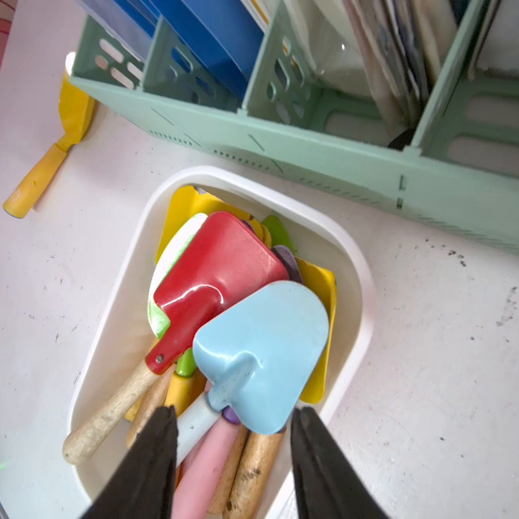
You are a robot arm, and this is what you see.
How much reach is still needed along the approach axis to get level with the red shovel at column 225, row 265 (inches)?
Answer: 4.0 inches
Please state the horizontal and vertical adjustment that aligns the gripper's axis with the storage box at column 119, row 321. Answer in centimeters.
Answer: Left by 9.6 centimeters; down by 5.6 centimeters
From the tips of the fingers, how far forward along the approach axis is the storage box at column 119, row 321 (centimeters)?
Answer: 12.2 centimeters
